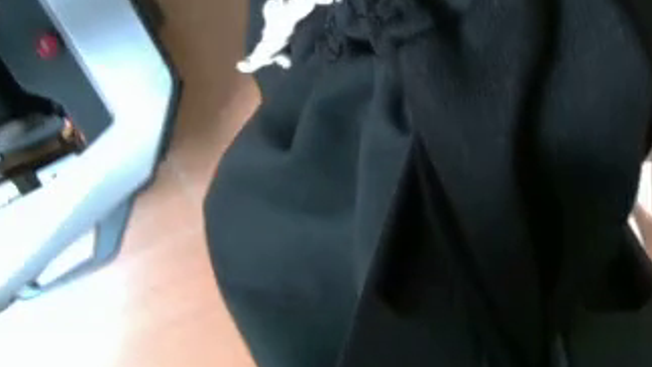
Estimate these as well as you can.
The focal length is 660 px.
pixel (229, 63) camera distance (feet) = 3.8
distance camera to pixel (194, 182) (feet) = 4.0
further back: pixel (148, 101) or pixel (87, 307) = pixel (87, 307)
